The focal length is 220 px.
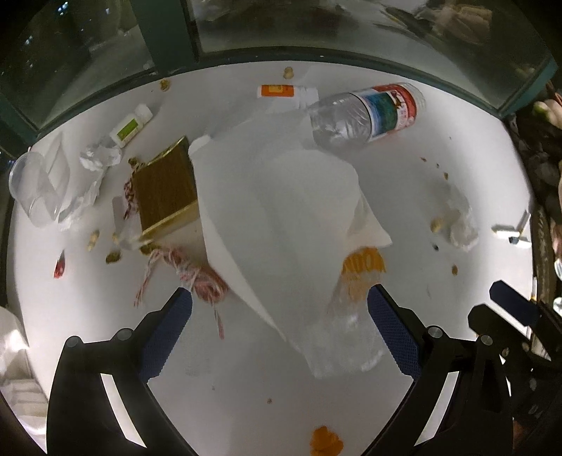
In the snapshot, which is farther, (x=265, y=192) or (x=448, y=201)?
(x=448, y=201)

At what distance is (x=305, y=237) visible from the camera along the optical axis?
0.14m

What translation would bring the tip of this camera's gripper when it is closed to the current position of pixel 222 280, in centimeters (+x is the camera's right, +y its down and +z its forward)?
(-5.2, 1.3, 5.7)

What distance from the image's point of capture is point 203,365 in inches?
6.64

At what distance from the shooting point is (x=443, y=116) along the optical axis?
0.27 meters

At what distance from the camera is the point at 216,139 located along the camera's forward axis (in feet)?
0.46

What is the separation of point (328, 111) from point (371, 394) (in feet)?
0.96

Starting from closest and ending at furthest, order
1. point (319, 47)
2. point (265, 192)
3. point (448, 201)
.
1. point (265, 192)
2. point (448, 201)
3. point (319, 47)

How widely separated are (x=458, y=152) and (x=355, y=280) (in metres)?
0.29

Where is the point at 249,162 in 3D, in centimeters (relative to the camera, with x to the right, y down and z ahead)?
(-1.8, -4.1, 12.9)

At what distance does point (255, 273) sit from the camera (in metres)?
0.13

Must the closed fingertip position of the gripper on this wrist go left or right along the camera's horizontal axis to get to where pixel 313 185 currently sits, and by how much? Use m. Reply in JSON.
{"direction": "right", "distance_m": 0.024}

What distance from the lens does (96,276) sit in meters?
0.18

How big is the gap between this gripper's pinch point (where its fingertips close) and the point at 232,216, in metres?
0.05

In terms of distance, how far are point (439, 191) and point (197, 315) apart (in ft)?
1.05

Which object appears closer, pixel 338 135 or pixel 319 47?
pixel 338 135

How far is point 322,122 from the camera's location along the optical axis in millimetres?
184

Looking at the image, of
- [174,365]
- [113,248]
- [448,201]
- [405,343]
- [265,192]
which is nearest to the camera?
[405,343]

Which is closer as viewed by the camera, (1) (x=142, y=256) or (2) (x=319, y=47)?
(1) (x=142, y=256)

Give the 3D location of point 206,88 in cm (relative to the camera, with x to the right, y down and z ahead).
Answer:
(-10.6, -20.1, 25.2)

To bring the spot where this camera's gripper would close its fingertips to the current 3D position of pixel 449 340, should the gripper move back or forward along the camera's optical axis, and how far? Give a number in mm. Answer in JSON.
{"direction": "back", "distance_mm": 76}

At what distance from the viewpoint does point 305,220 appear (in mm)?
145

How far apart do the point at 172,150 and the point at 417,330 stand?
235mm

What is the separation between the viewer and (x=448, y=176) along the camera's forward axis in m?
0.23

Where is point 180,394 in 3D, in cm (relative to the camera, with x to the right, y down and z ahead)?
(-10.3, 17.4, 15.7)

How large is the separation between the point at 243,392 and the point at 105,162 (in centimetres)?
31.8

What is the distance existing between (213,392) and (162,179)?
0.708 ft
